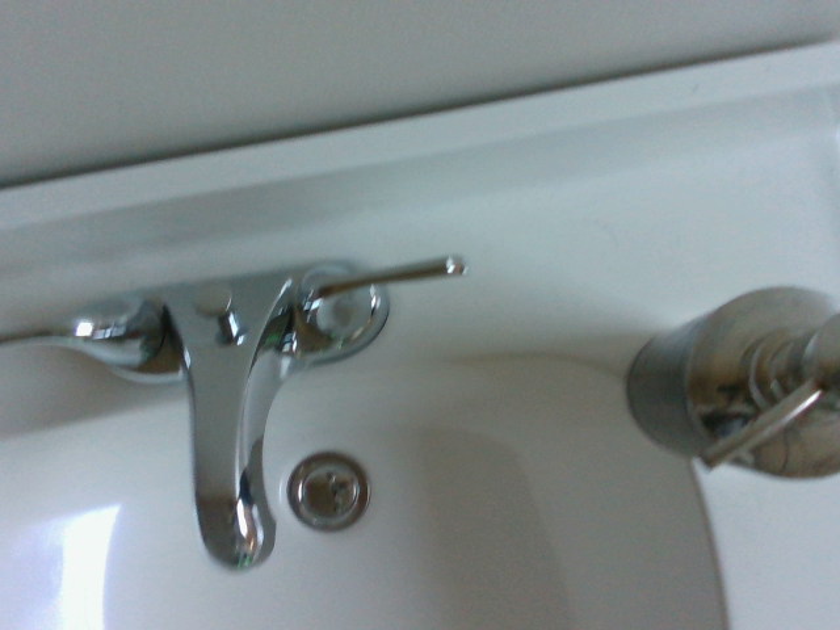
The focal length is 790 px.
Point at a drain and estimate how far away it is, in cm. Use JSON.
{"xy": [328, 484], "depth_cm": 37.5}
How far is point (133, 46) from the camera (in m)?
0.28
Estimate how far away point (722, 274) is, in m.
0.38
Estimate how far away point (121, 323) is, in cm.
33.6
